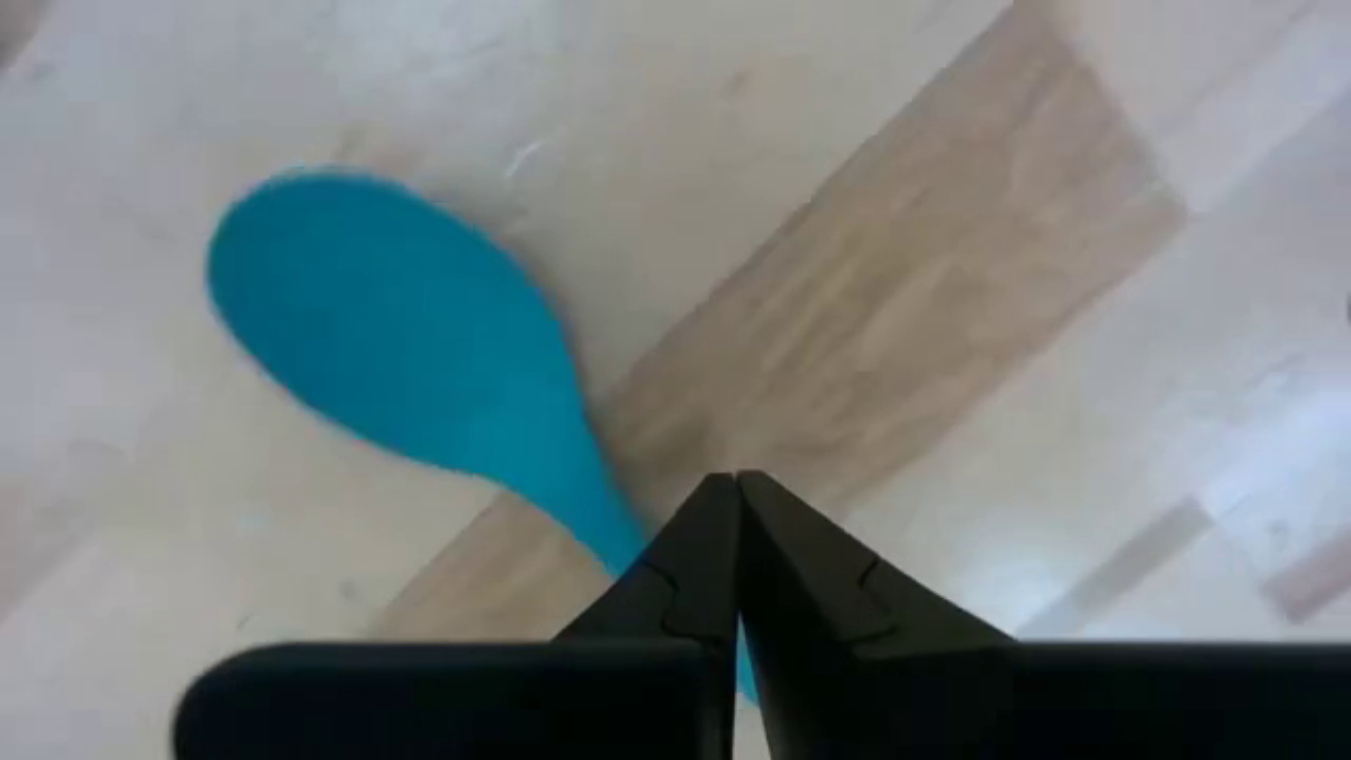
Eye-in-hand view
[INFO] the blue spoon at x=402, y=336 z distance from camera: 10 centimeters
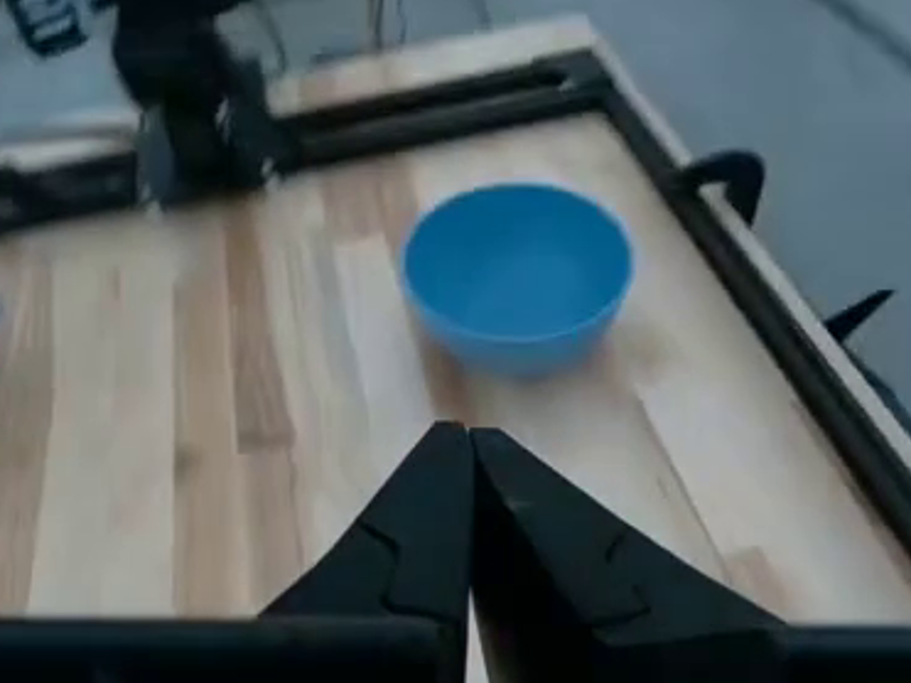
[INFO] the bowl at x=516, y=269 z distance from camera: 59 centimeters
